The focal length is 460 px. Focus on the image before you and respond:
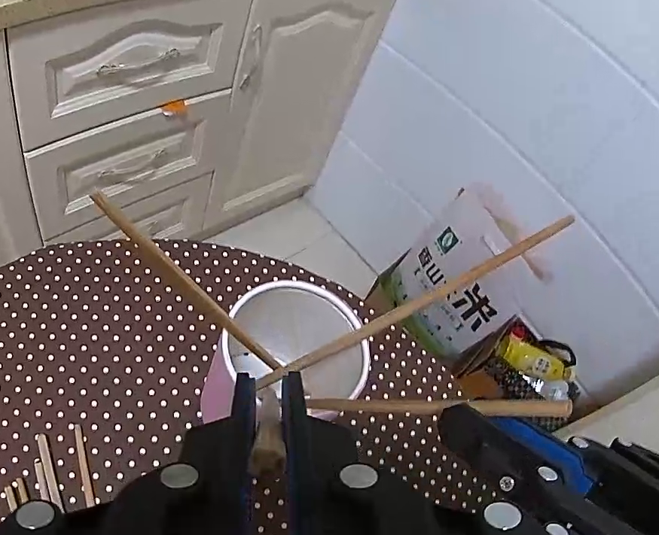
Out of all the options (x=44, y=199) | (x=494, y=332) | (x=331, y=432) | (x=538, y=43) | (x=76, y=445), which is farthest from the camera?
(x=494, y=332)

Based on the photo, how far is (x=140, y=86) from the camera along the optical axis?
65.5cm

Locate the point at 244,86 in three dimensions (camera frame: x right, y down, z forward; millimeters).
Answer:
(-155, -348, 834)

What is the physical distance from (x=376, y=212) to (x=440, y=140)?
314 millimetres

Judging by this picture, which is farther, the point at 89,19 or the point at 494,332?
the point at 494,332

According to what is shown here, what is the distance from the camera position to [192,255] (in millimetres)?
376

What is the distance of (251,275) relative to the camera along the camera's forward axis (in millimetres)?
385

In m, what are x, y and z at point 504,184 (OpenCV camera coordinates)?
(0.390, -0.180, 0.970)

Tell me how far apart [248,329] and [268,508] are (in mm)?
129

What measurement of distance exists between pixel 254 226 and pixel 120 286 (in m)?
1.012

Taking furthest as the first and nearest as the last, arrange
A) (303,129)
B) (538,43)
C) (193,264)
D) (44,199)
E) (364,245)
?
(364,245)
(303,129)
(538,43)
(44,199)
(193,264)

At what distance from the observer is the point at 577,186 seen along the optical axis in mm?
845

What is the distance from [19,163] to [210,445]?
2.260 ft

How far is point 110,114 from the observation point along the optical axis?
0.652 m

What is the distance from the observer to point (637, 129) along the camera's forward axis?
70.1 cm

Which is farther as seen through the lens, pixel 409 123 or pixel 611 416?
pixel 409 123

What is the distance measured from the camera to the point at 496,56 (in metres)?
0.841

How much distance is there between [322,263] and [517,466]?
1.227m

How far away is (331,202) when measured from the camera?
55.01 inches

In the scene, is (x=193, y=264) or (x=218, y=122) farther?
(x=218, y=122)

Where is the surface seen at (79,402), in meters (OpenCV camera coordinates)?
(-0.168, 0.093, 0.275)

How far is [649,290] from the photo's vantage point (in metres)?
0.803

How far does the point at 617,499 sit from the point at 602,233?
0.861 metres
